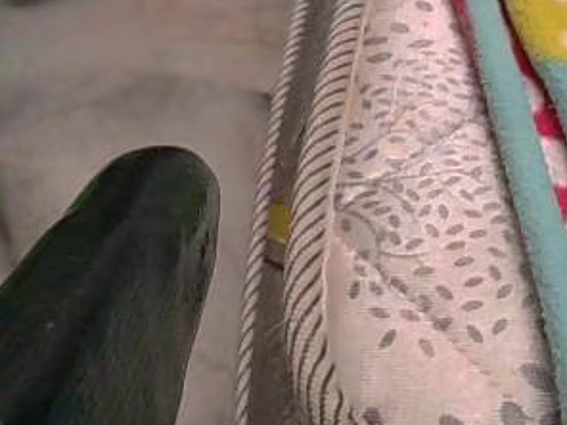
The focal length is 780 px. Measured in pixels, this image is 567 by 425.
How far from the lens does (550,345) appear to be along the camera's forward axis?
178 millimetres

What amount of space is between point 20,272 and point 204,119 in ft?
2.501

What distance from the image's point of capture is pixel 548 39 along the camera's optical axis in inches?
9.39

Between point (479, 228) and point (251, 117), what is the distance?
0.641 m

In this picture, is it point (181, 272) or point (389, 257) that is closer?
point (181, 272)

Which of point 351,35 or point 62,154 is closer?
point 351,35

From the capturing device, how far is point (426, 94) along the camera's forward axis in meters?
0.235

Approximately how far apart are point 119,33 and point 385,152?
2.445 ft

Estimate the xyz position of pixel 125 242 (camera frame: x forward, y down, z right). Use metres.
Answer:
(0.079, 0.003, -0.015)

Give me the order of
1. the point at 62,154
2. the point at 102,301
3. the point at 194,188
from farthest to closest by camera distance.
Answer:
the point at 62,154 → the point at 194,188 → the point at 102,301

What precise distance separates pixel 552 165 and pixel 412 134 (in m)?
0.041

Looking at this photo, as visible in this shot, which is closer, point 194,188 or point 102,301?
point 102,301

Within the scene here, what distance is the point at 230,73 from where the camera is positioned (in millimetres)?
866

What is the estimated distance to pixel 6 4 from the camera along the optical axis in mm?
953

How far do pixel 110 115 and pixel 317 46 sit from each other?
0.583 meters

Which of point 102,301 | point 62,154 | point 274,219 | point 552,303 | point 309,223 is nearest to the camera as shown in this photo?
point 102,301

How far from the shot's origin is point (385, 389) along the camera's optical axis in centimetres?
18.1

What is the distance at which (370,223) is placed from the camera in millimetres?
207

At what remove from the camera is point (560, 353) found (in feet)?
0.568

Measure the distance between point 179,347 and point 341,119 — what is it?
154mm

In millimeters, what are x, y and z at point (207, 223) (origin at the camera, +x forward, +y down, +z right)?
(103, 1, -9)

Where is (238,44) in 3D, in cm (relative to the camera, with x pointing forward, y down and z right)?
(89.3, -19.0, -5.0)

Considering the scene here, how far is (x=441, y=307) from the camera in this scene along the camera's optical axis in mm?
189
